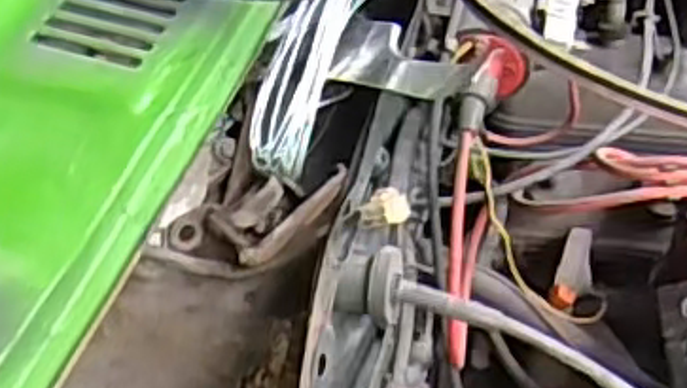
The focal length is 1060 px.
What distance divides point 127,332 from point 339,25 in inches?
8.90

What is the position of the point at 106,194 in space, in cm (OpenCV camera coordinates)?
(-11.8, 0.0, 52.4)

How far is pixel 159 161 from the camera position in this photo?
55.8cm

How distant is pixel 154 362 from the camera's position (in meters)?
0.61

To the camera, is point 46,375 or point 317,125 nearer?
point 46,375

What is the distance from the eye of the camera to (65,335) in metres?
0.49

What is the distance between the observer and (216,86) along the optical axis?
1.946 feet

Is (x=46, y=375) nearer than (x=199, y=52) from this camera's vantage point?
Yes

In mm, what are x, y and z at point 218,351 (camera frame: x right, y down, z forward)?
(-72, 90, 607)

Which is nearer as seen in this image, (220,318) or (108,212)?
(108,212)

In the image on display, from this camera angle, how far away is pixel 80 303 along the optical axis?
1.652 ft

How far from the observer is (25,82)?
562 millimetres

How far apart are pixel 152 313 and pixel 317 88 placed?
0.17 meters

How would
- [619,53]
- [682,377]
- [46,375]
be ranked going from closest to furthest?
1. [46,375]
2. [682,377]
3. [619,53]

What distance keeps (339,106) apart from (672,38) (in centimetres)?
30.9

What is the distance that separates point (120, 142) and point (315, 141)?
0.566 feet

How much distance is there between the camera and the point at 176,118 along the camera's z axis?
56.7cm

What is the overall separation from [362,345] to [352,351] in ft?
0.11

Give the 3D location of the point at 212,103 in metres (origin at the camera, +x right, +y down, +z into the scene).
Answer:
(-0.073, -0.051, 0.589)

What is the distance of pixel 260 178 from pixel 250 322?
0.09m

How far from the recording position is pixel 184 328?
2.009 ft

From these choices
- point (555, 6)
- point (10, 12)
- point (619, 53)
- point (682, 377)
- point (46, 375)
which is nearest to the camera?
point (46, 375)

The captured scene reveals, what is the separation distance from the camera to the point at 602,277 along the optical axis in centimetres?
88.4
